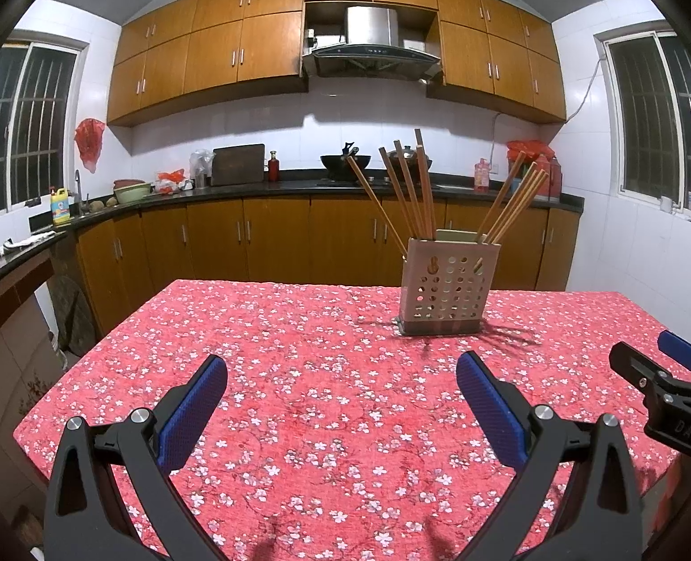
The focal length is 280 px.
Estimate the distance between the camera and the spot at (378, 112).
6 feet
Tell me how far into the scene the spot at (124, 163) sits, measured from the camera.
5 feet
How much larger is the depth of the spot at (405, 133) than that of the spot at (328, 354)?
5 feet
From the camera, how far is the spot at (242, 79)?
4 feet
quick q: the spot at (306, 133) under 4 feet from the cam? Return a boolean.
false
